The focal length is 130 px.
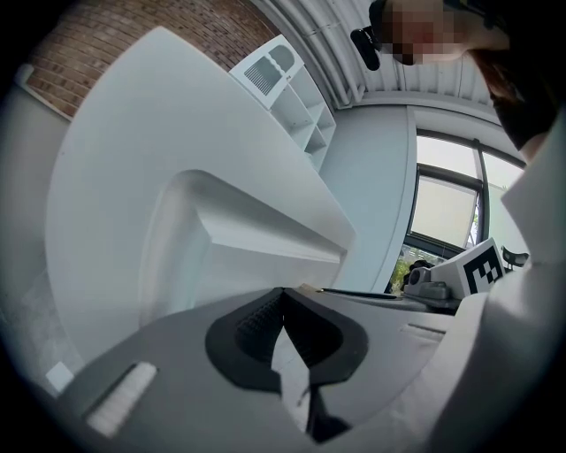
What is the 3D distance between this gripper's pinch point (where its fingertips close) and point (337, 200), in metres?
1.36

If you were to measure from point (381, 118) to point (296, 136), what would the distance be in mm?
1359

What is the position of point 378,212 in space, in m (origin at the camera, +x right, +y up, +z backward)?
(0.869, 0.102, -1.055)

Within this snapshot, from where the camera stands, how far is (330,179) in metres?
1.42

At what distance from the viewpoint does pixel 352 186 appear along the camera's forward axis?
125.6 centimetres

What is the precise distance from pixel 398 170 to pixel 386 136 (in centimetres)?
50.5

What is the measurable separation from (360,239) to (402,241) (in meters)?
0.37

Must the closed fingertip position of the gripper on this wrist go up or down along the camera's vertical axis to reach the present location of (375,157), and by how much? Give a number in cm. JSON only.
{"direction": "up", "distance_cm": 76.6}

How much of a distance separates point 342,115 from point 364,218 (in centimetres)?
166.3

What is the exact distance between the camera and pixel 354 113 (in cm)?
148.0

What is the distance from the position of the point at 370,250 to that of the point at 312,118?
3.998 ft

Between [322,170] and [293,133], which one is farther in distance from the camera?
[322,170]

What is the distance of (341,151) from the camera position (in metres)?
1.43

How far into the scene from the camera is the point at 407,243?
1048 mm

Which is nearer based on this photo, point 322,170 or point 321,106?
point 321,106

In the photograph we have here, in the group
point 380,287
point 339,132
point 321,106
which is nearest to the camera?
point 380,287

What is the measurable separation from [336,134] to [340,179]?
0.75m

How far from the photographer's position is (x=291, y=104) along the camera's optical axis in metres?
0.84

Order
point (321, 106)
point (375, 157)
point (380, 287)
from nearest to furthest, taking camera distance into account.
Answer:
point (380, 287)
point (321, 106)
point (375, 157)

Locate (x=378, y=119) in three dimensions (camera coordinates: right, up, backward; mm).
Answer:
(1249, 1380, -1257)

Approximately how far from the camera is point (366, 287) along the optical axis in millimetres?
950

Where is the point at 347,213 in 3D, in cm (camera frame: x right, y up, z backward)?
(62.4, 10.1, -122.1)

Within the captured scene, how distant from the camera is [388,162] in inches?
43.08

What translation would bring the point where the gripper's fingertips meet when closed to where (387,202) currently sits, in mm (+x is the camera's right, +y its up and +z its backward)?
(951, 254, -921)

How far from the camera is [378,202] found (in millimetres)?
1076
